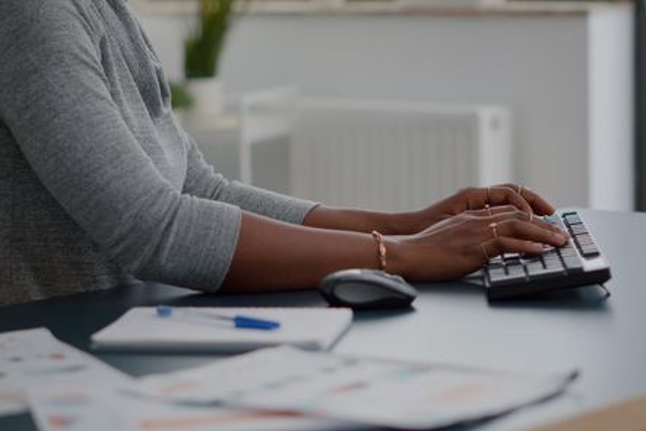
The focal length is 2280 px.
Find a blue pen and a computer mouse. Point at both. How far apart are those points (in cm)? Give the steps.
Blue pen: pixel (215, 316), depth ≈ 211.5 cm
Computer mouse: pixel (366, 290), depth ≈ 215.6 cm
Offset in the image plane ≈ 14.0 cm
Depth offset = 215.6 - 211.5 = 4.1 cm
Total distance = √(offset in the image plane² + depth offset²) = √(14.0² + 4.1²) = 14.6 cm
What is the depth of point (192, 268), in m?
2.250
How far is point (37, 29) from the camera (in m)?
2.230
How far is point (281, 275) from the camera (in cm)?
227.7
